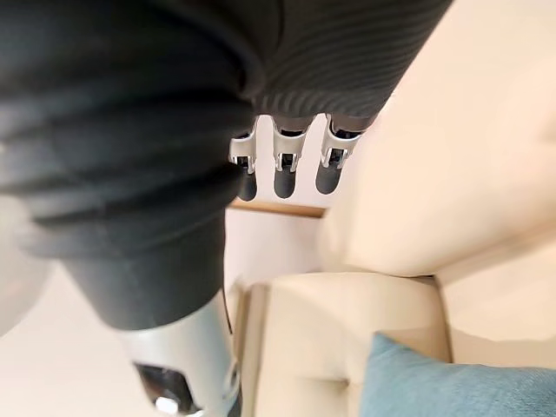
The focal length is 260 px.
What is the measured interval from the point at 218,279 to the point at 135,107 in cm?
4.8

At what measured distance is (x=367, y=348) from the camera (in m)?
0.538

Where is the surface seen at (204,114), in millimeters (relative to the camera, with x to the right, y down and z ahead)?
(-13, -20, 50)

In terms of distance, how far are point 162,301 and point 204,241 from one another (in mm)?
17

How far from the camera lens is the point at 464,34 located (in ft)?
0.712

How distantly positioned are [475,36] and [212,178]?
0.897ft

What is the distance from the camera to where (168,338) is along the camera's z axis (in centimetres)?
6.9

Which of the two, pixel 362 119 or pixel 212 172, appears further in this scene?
pixel 362 119

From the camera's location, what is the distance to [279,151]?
153 mm

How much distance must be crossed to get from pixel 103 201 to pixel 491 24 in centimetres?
29.3

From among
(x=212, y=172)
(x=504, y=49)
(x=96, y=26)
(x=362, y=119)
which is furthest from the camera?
(x=504, y=49)

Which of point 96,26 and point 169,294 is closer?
point 96,26

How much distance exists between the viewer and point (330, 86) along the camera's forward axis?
0.238 feet

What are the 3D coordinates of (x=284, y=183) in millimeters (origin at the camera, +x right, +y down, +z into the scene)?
(9, -26, 190)

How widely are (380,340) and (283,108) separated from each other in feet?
1.824

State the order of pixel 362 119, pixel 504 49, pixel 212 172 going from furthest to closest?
pixel 504 49, pixel 362 119, pixel 212 172

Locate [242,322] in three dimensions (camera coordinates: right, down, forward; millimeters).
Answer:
(-79, 277, 703)

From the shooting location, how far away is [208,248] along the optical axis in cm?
6.7

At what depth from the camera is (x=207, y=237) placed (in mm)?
66

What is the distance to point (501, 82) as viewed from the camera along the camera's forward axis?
0.214 metres

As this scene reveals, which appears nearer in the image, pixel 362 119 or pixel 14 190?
pixel 14 190

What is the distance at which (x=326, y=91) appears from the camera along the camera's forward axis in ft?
0.243

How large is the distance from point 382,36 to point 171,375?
4.11 inches
